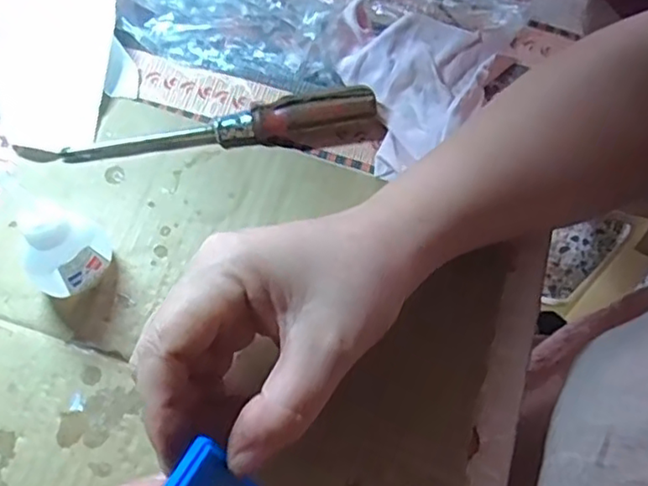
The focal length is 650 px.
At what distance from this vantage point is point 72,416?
10.98 inches

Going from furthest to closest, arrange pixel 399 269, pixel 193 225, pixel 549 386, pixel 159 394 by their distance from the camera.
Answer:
1. pixel 549 386
2. pixel 193 225
3. pixel 399 269
4. pixel 159 394

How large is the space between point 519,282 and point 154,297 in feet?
0.58

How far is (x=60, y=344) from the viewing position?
0.29 metres

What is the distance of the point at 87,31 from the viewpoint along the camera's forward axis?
333 millimetres

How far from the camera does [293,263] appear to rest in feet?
0.74

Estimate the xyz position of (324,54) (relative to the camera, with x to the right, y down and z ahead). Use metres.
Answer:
(0.000, -0.101, 0.349)

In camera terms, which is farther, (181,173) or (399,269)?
(181,173)

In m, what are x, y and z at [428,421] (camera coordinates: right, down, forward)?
(0.046, 0.079, 0.288)

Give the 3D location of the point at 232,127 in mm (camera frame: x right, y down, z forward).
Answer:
(-46, -58, 326)

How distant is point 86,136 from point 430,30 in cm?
19.1

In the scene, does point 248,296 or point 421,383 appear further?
point 421,383

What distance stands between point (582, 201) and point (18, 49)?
0.955 feet

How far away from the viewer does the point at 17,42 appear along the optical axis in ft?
1.11

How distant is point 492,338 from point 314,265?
123mm

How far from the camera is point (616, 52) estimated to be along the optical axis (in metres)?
0.30

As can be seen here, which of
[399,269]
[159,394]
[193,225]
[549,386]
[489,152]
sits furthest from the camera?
[549,386]

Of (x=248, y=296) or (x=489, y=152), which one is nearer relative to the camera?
(x=248, y=296)

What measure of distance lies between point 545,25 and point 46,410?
334 millimetres

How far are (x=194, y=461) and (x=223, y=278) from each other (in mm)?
60

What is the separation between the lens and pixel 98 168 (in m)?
0.33

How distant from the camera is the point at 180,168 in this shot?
1.078ft

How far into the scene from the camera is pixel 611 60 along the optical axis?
0.30 metres
